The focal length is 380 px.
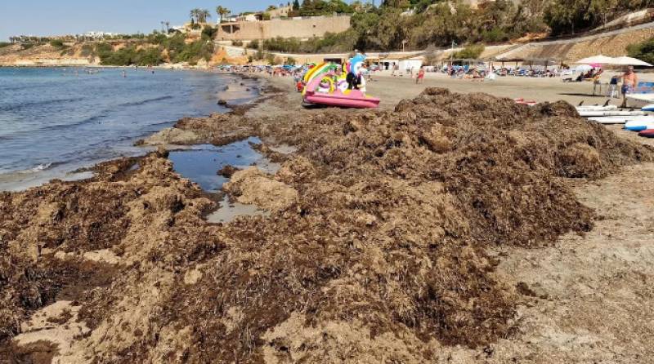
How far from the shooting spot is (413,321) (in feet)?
14.2

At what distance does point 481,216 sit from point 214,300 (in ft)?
15.7

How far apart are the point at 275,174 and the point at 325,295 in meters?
6.19

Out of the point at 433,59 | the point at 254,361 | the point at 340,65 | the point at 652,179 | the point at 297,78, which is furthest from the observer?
the point at 433,59

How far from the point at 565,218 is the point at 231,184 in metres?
7.16

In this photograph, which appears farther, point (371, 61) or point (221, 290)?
point (371, 61)

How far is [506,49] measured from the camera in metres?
61.7

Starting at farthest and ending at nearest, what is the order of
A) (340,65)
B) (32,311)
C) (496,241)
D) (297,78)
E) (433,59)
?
(433,59)
(297,78)
(340,65)
(496,241)
(32,311)

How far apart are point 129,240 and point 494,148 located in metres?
7.15

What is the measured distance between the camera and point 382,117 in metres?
11.7

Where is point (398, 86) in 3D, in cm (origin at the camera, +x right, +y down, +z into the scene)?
(672, -903, 3612)

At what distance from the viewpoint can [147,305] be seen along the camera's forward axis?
13.8 ft

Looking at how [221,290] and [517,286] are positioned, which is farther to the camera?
[517,286]

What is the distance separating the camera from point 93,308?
193 inches

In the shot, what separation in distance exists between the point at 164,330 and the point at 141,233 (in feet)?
10.5

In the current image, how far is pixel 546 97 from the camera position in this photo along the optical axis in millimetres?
23156

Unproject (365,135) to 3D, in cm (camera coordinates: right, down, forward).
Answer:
(109, -135, 1105)

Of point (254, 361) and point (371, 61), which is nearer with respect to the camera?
point (254, 361)

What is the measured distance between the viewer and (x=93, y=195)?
25.6 feet

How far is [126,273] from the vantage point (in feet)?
16.7

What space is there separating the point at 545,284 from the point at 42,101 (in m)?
42.1

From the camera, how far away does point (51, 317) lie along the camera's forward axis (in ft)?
16.1

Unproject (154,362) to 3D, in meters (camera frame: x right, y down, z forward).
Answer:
(-1.65, 1.73, 3.68)
